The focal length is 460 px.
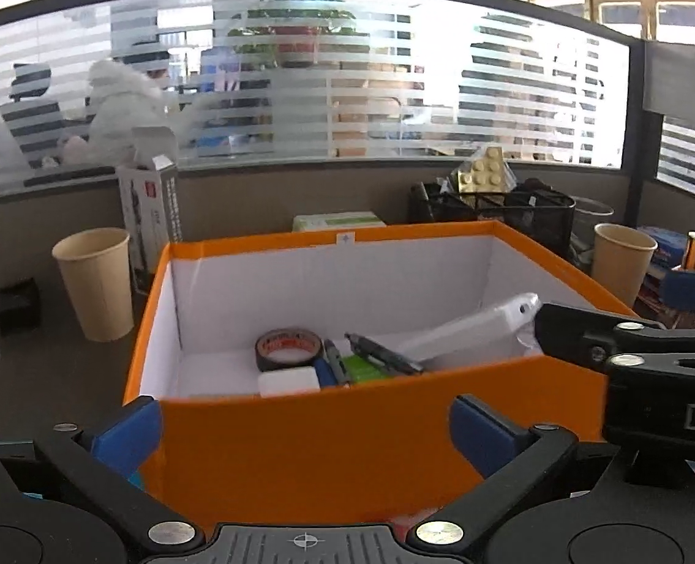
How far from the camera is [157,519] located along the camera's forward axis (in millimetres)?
60

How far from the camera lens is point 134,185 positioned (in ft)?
1.343

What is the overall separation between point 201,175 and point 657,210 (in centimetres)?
66.3

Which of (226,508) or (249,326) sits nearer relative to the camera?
(226,508)

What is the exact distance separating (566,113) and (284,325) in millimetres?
489

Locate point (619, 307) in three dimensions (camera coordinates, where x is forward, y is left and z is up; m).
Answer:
(0.258, -0.177, -0.016)

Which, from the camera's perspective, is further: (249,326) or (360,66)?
(360,66)

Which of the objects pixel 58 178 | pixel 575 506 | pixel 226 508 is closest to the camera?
pixel 575 506

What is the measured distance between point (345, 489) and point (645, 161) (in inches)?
27.16

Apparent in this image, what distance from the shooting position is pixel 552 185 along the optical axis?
590 millimetres

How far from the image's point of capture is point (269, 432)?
0.598ft

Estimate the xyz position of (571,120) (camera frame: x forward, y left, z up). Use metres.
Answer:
(0.568, -0.323, 0.228)

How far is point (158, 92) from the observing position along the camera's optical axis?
42.5 cm

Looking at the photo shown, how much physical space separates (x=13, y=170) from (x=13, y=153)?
2.0 cm

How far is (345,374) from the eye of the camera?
1.093 feet

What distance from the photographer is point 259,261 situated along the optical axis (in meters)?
0.354

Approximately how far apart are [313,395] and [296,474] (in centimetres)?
4.7

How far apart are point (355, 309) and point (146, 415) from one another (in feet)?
0.937

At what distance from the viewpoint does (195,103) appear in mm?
442

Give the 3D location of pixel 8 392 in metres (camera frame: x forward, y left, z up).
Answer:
(0.306, 0.289, -0.095)

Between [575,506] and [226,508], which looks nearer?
[575,506]

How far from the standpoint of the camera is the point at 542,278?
0.343 metres

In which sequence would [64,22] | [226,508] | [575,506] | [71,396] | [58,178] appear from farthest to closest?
[58,178], [64,22], [71,396], [226,508], [575,506]
